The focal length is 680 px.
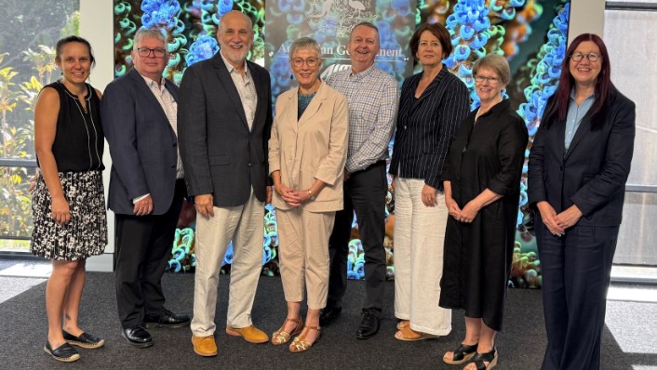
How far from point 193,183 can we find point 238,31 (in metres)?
0.84

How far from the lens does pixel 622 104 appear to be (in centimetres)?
293

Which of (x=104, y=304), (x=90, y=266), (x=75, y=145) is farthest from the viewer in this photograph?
(x=90, y=266)

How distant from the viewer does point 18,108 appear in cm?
573

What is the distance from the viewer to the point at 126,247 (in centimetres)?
377

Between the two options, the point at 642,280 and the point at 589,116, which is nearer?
the point at 589,116

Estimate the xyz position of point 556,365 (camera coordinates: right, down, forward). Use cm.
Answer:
(108, 86, 322)

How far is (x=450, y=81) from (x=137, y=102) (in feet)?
5.63

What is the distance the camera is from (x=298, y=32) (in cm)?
519

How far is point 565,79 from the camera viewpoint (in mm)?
3098

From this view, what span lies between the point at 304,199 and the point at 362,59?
91 centimetres

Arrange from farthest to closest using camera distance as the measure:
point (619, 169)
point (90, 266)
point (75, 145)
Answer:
point (90, 266) > point (75, 145) > point (619, 169)

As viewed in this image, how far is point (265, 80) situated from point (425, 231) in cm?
124

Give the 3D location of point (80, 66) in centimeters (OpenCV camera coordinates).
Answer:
(-128, -61, 351)

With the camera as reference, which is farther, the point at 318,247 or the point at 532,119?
the point at 532,119

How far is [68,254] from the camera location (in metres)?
3.51

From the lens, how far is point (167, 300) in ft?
15.4

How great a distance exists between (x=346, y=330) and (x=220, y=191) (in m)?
1.24

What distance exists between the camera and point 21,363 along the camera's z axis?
137 inches

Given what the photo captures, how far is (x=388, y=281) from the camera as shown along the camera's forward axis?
17.8ft

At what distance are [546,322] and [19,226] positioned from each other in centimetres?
457

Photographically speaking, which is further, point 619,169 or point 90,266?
point 90,266

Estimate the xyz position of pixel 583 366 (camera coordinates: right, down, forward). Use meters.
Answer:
(1.16, 0.83, 3.09)
